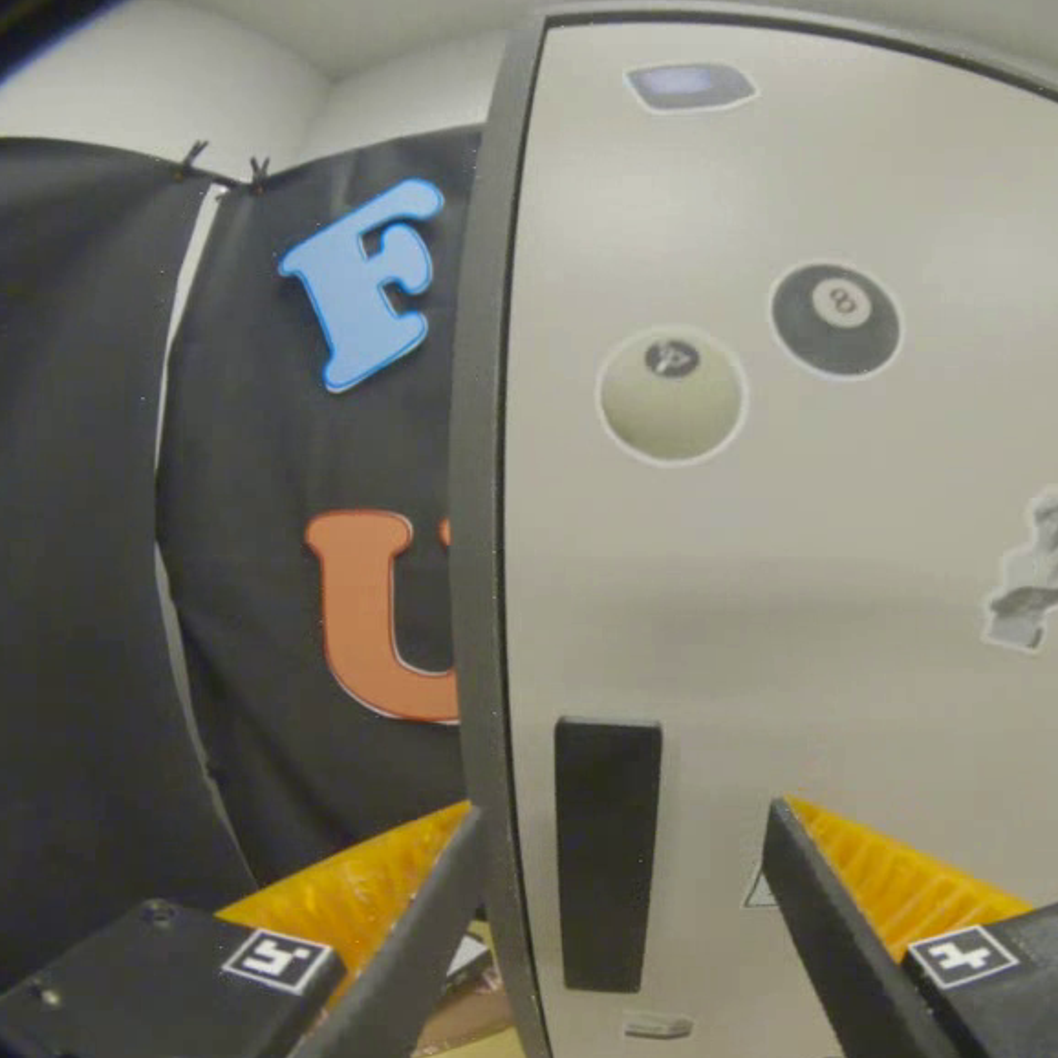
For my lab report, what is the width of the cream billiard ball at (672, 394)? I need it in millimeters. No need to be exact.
Close to 50 mm.
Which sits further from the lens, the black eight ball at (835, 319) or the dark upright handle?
The dark upright handle is further away.
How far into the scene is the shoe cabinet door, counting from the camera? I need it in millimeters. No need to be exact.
Somewhere near 195 mm.
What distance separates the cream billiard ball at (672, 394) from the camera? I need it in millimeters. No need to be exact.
The depth is 187 mm.
